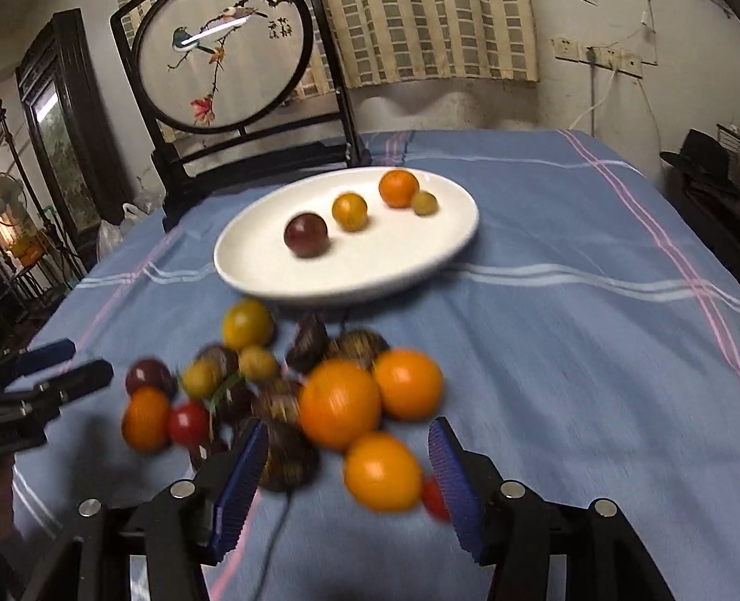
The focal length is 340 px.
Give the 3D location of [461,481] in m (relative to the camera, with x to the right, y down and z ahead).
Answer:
(0.025, 0.047, 0.078)

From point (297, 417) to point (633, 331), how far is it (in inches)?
9.15

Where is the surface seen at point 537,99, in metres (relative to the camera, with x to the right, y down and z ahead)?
(0.554, -0.675, 0.866)

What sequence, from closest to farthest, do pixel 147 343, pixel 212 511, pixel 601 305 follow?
pixel 212 511, pixel 601 305, pixel 147 343

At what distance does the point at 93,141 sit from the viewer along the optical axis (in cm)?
103.4

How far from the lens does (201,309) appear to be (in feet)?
0.973

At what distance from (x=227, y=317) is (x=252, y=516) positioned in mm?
142

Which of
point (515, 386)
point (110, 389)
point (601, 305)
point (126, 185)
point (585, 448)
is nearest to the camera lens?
point (585, 448)

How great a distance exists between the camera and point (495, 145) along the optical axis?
524mm

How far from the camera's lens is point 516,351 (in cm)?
20.1

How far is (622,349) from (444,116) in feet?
3.442

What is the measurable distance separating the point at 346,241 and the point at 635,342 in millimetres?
271

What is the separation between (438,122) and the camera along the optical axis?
1015 millimetres

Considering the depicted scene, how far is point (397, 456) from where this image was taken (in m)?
0.137

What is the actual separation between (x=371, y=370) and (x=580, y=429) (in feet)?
0.416

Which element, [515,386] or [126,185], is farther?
[126,185]

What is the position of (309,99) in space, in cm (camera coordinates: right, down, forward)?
(-18.0, -65.4, 93.3)

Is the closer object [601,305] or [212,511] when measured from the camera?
[212,511]

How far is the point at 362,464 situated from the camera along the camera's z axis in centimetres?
13.6

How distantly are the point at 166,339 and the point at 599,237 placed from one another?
43.1cm

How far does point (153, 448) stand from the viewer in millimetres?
171

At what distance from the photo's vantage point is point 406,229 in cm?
33.1

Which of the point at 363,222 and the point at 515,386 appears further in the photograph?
the point at 363,222
